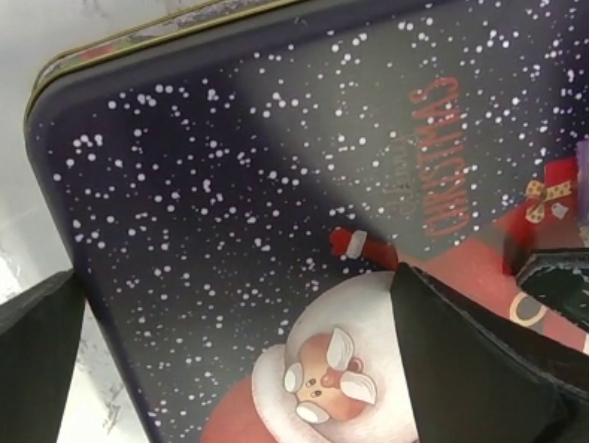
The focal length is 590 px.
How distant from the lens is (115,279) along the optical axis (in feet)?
0.44

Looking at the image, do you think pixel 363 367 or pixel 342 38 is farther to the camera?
pixel 363 367

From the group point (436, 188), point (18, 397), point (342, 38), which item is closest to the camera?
point (18, 397)

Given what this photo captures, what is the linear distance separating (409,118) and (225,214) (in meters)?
0.05

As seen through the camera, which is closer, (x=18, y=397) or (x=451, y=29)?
(x=18, y=397)

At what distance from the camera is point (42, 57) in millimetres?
161

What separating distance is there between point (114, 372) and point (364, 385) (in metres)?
0.10

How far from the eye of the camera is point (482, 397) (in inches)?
3.84

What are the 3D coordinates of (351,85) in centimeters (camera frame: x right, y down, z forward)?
(1.2, -3.0, 13.1)

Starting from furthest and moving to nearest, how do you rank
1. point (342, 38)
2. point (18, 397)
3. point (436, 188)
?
point (436, 188), point (342, 38), point (18, 397)

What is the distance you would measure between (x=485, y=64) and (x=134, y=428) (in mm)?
179

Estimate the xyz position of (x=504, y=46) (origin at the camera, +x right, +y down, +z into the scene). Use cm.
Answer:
(4.8, -4.0, 13.9)

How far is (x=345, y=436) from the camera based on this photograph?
0.569 feet

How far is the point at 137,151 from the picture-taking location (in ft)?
0.40

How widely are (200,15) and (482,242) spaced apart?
9.4 cm

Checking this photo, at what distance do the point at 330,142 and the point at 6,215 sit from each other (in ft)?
0.35

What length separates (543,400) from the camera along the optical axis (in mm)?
78

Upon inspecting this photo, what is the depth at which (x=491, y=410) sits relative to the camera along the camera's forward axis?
9.4 centimetres

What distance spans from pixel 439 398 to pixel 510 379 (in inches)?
1.33

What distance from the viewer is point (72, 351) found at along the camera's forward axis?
0.13 m

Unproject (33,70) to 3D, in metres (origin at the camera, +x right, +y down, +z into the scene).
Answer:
(-0.075, -0.044, 0.162)

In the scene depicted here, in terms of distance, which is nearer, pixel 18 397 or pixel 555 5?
pixel 18 397

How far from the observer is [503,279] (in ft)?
0.55
